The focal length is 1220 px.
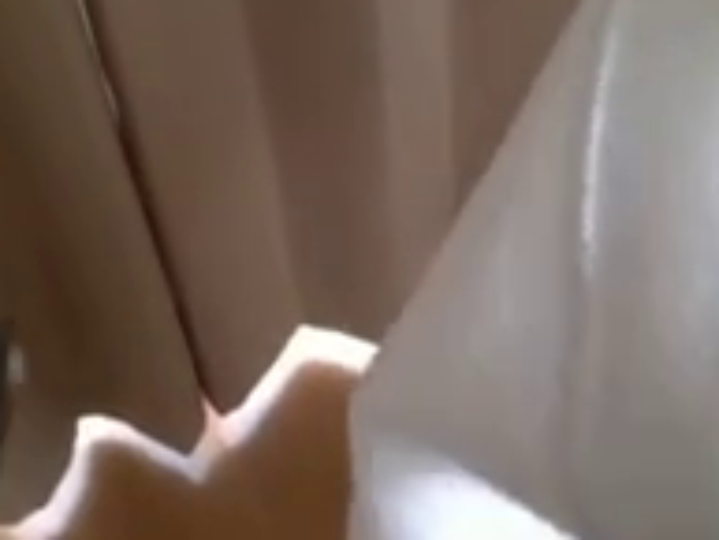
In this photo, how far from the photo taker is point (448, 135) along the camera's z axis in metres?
1.042

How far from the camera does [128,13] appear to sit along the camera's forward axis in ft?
2.767

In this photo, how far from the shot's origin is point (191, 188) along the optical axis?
0.988 metres

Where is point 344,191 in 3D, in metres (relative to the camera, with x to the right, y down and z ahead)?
(-0.016, -0.066, 1.054)

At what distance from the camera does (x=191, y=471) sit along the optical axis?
1265 millimetres

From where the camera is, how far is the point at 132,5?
2.763ft

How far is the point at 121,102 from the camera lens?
2.959ft

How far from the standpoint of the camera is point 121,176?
94.7 centimetres

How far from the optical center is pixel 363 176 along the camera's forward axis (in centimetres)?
104.4

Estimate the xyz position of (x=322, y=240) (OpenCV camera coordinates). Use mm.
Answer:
(-37, -26, 1093)

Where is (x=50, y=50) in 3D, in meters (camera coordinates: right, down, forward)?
(-0.216, -0.152, 0.842)

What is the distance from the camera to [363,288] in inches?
45.91
